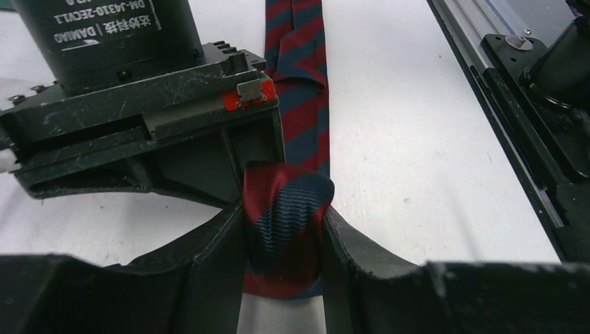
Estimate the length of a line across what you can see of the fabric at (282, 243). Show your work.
Actual span ≈ 5.7 cm
Opposite edges: (277, 297), (291, 164)
Apparent span = √((291 - 277)² + (297 - 164)²) = 134 px
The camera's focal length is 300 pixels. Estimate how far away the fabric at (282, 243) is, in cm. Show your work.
Depth = focal length × actual span / apparent span = 300 × 5.7 / 134 = 12.8 cm
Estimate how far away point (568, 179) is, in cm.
23.1
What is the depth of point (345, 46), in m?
0.31
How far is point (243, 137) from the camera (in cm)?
13.7
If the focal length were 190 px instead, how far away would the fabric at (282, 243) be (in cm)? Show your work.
Depth = focal length × actual span / apparent span = 190 × 5.7 / 134 = 8.1 cm
